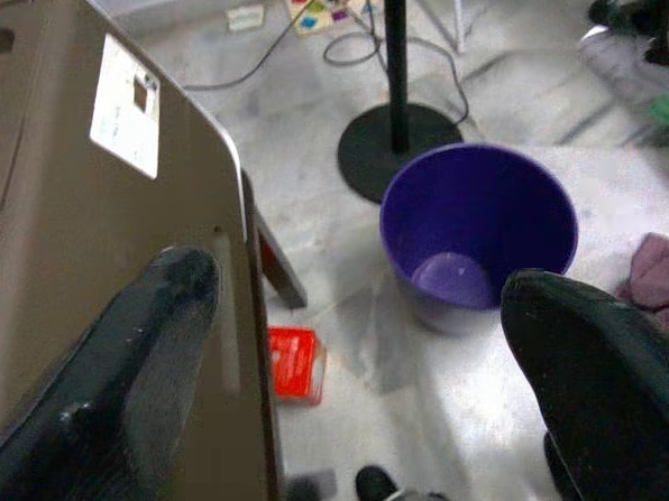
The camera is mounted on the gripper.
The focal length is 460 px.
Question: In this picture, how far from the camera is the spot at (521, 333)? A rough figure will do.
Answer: 10 cm

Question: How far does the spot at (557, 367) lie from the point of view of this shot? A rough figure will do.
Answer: 8 cm

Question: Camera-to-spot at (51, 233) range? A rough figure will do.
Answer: 21 cm

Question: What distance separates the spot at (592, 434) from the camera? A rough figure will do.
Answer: 7 cm

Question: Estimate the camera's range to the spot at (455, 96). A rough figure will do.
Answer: 108 cm

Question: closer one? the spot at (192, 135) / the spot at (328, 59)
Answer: the spot at (192, 135)

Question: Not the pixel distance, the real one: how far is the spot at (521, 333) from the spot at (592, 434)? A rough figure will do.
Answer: 3 cm

